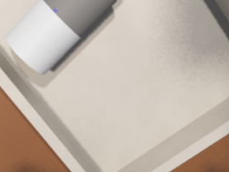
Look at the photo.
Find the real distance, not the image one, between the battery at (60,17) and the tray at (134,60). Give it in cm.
6.5
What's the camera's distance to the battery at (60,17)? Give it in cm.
21.2
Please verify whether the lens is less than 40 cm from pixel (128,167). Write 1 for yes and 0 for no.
1
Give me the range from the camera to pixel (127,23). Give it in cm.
25.0
